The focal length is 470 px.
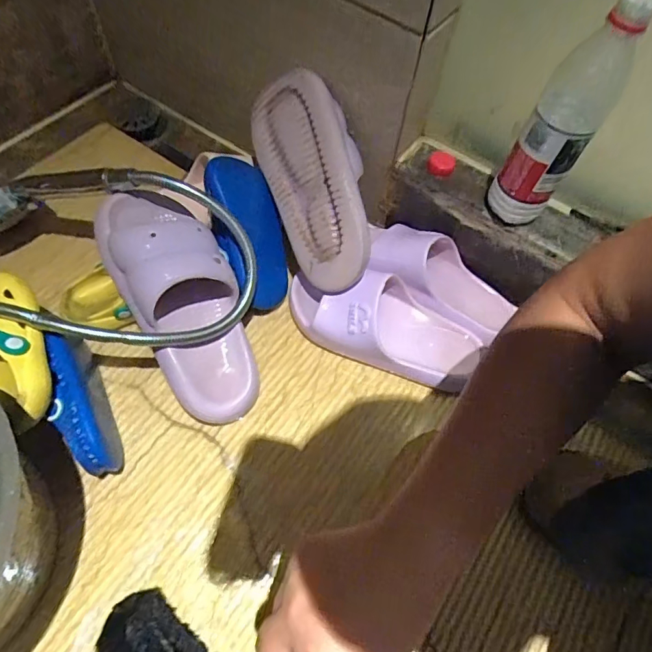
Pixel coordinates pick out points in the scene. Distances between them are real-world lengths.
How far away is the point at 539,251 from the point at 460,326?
12.1cm

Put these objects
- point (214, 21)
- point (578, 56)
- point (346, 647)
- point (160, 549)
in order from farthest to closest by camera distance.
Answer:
point (214, 21)
point (160, 549)
point (578, 56)
point (346, 647)

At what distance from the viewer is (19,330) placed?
1.411 ft

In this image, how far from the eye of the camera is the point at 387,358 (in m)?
0.52

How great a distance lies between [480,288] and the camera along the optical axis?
1.970ft

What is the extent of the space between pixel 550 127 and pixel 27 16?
72.5 cm

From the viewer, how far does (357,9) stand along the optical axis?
45.6 cm

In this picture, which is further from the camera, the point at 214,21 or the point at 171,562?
the point at 214,21

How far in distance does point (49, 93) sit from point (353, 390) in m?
0.68

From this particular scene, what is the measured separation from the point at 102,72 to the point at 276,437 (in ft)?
2.15

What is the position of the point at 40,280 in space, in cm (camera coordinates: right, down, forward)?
(-33.8, -5.3, 55.5)

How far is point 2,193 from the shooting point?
0.54 m

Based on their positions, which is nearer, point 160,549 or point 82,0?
point 160,549

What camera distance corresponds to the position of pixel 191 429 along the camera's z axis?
501 millimetres

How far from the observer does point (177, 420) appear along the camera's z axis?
0.51m

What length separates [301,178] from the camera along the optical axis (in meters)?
0.53

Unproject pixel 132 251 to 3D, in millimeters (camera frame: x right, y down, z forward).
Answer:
(-192, -74, 466)

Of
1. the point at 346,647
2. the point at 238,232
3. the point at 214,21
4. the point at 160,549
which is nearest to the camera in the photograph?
the point at 346,647

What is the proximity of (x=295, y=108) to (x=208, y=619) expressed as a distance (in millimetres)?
527

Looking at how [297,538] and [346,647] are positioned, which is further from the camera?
[297,538]

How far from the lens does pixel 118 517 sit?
45.4cm

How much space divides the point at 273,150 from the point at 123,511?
416mm

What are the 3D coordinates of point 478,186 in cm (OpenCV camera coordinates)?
(18.2, -16.5, 55.6)
